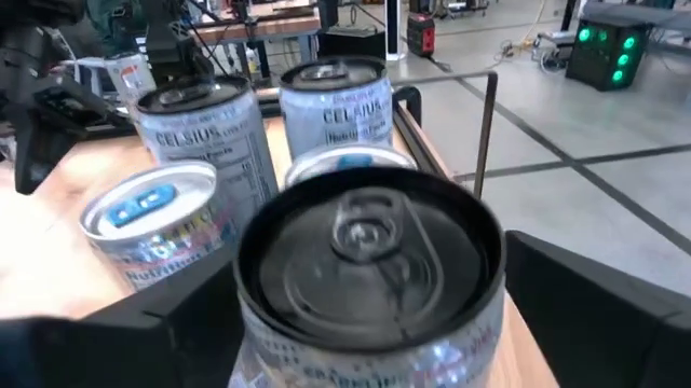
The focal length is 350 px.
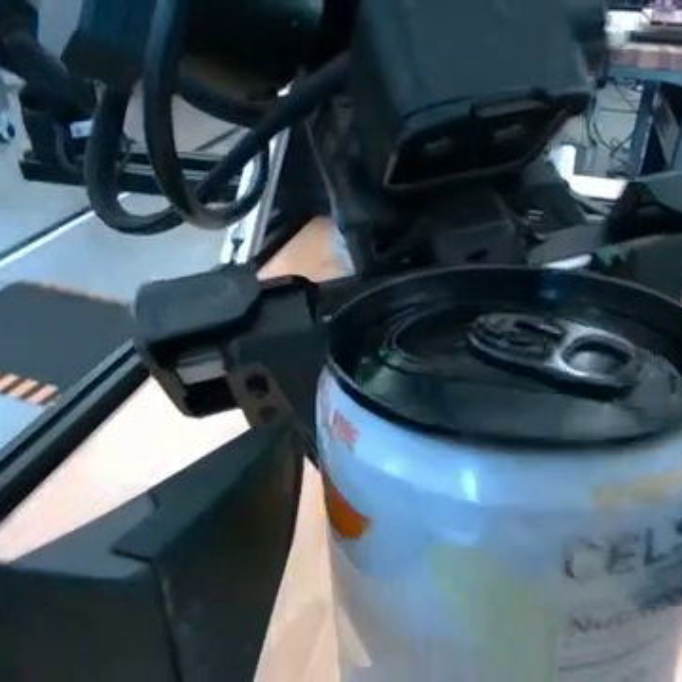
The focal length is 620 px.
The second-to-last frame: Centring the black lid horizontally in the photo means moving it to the right.
